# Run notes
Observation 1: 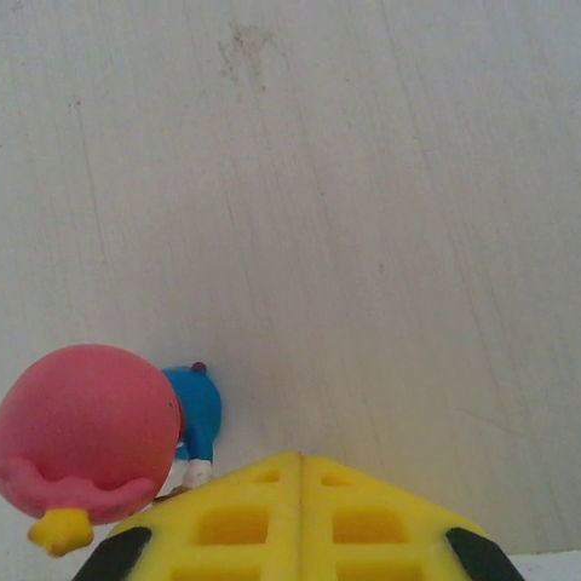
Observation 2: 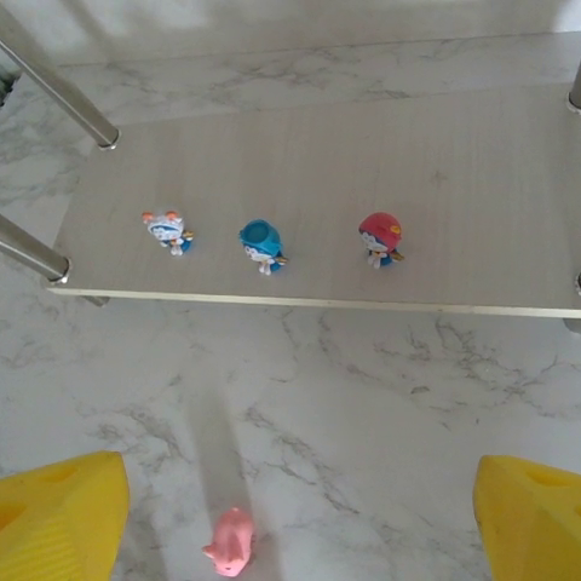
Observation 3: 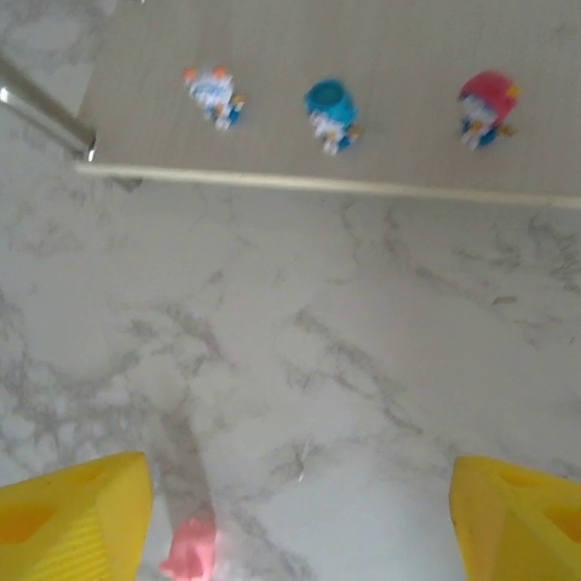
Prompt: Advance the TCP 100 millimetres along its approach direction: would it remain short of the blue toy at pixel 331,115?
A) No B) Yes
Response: B)

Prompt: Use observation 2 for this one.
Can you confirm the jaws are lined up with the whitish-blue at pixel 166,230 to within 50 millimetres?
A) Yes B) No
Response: B)

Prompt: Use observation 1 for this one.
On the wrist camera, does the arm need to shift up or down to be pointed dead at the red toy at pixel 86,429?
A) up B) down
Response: A)

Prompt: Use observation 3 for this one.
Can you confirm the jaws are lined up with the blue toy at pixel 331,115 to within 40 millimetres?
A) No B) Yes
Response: A)

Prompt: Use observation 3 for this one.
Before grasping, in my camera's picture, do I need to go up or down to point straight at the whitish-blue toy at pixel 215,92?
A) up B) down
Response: A)

